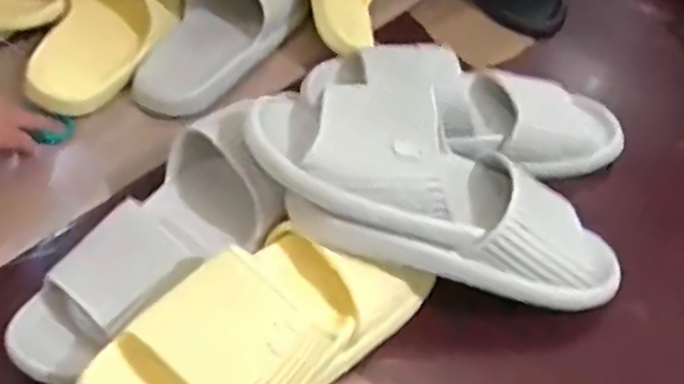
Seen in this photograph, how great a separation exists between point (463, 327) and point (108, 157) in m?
0.364

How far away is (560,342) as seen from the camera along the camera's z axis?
552 mm

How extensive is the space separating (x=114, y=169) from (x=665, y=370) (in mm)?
517

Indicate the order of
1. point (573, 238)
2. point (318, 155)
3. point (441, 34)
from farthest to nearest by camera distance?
point (441, 34) → point (573, 238) → point (318, 155)

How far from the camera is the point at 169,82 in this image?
647 mm

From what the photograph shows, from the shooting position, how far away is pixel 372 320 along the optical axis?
0.475m

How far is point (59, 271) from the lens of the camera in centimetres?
48.1

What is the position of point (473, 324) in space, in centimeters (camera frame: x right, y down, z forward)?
(11.1, 11.2, 54.8)

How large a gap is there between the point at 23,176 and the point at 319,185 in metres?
0.307

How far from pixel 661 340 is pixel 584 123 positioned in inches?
8.36

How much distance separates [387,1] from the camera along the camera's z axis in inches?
32.16

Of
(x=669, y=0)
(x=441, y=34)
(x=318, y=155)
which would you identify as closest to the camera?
(x=318, y=155)

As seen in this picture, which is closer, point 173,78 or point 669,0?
point 173,78

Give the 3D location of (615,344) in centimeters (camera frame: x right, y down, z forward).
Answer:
(22.9, 12.8, 54.4)

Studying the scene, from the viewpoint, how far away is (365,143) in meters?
0.468

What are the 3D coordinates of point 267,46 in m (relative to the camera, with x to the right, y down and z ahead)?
(-0.082, -0.159, 0.712)

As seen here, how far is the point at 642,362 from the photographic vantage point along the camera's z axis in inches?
21.18

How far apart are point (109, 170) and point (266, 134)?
22.0 cm

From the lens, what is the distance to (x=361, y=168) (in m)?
0.454

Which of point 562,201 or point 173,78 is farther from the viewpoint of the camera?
point 173,78

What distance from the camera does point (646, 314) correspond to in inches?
21.37

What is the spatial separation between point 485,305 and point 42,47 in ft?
1.641
